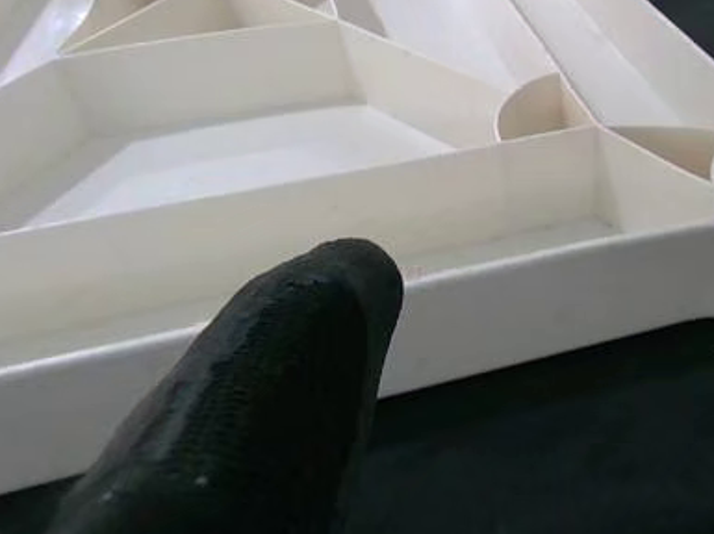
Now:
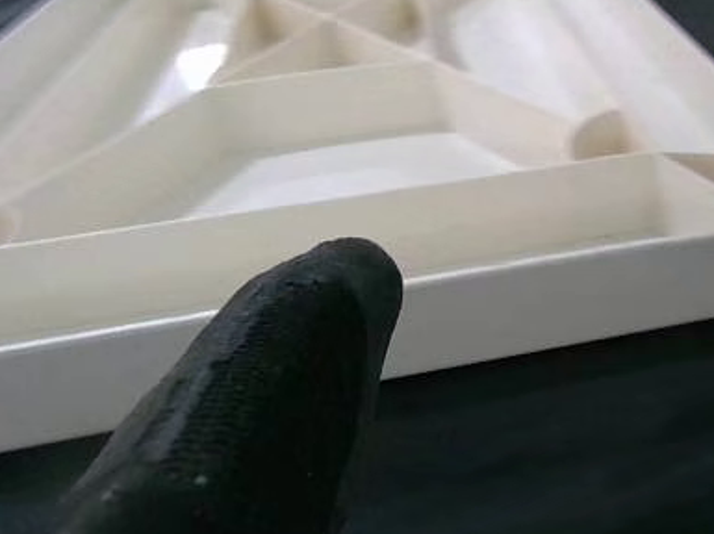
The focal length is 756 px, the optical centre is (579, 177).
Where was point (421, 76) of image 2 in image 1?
[328, 39]
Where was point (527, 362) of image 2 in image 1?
[458, 389]
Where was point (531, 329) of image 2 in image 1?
[460, 351]
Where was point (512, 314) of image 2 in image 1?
[437, 335]
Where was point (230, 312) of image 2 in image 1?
on the gripper
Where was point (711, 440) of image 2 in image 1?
[681, 479]
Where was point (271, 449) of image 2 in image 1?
on the gripper
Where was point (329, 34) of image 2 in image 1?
out of view
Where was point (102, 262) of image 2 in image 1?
out of view
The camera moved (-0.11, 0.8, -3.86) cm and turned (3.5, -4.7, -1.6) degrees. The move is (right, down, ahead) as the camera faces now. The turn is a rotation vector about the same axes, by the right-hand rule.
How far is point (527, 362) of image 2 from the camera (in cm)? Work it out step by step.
Same point in image 1: (458, 389)
Lens distortion: small
Corrected for the turn = (458, 389) rotated by (-3.5, 4.7, 1.6) degrees = (513, 435)
Disparity in y = 435 - 362 = 73 px
Pixels from centre = 435 - 177 = 258 px
Depth = (focal length * move down - pixels from centre * move ahead) / disparity = (756 * 0.8 - 258 * (-3.86)) / 73 = (604.8 - (-995.88)) / 73 = 1600.68 / 73 = 21.9 cm
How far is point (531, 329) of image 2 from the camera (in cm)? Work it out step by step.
Same point in image 1: (460, 351)
Lens distortion: small
Corrected for the turn = (460, 351) rotated by (-3.5, 4.7, 1.6) degrees = (516, 396)
Disparity in y = 396 - 329 = 67 px
Pixels from centre = 396 - 177 = 219 px
Depth = (focal length * move down - pixels from centre * move ahead) / disparity = (756 * 0.8 - 219 * (-3.86)) / 67 = (604.8 - (-845.34)) / 67 = 1450.14 / 67 = 21.6 cm
